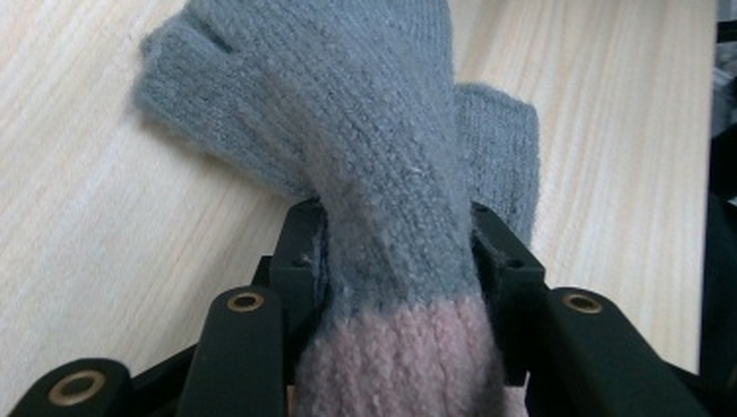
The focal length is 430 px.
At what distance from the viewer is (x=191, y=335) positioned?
10.0cm

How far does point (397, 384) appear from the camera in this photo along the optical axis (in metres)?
0.068

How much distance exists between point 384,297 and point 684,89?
6.92 inches

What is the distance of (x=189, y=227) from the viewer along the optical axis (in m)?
0.107

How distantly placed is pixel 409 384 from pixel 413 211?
3.0 centimetres

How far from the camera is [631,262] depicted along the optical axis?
14.5 centimetres

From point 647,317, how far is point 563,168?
0.055 meters

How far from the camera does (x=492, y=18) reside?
158 millimetres

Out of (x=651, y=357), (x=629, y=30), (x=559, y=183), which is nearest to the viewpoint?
(x=651, y=357)

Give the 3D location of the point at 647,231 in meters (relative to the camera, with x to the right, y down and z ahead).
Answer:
(0.096, 0.008, 0.151)

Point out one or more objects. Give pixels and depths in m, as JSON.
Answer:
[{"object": "grey glove", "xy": [366, 126], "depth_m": 0.084}]

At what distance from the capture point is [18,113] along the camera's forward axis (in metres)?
0.103

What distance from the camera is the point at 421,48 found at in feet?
0.366

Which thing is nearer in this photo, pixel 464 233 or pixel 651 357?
pixel 651 357

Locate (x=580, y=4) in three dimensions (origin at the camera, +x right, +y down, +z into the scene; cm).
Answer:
(8.5, -8.2, 17.5)

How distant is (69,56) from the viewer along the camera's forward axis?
0.362 feet

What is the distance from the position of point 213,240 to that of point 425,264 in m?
0.059

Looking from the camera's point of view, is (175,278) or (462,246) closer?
(462,246)
